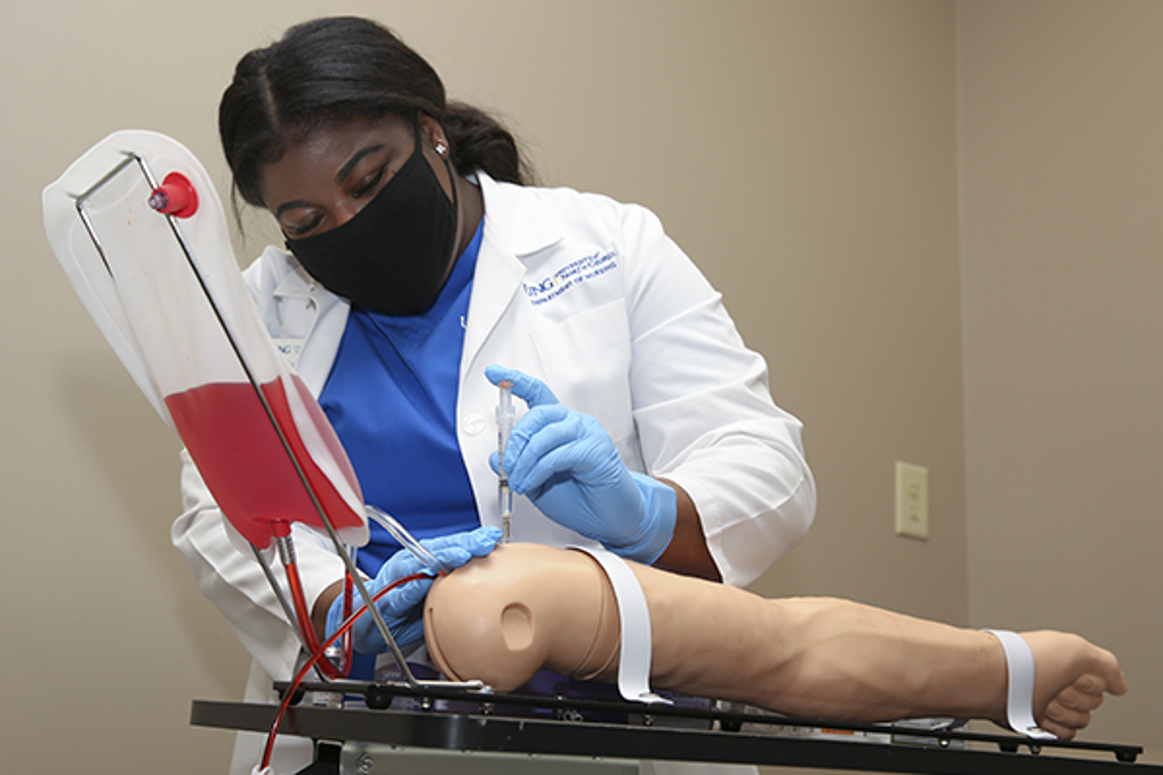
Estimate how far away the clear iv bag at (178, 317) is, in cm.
72.7
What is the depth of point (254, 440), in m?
0.701
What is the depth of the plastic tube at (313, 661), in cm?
66.7
